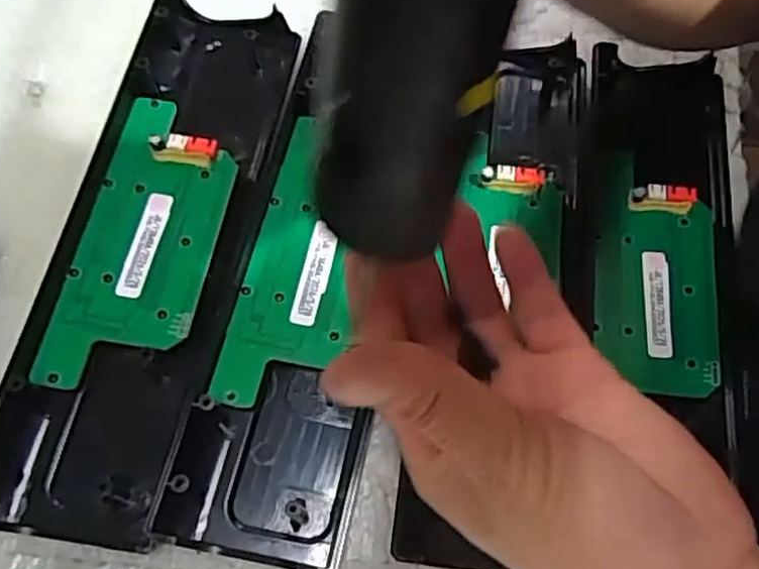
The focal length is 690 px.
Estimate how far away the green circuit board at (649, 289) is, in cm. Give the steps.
Edge pixels: (632, 155), (632, 384)
Actual size ≈ 9.9 cm
Apparent size = 384 - 155 = 229 px
Depth = focal length · actual size / apparent size = 690 · 9.9 / 229 = 29.8 cm
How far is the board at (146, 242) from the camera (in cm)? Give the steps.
Edge pixels: (172, 102), (67, 390)
Actual size ≈ 12.9 cm
Apparent size = √((172 - 67)² + (390 - 102)²) = 307 px
Depth = focal length · actual size / apparent size = 690 · 12.9 / 307 = 29.0 cm
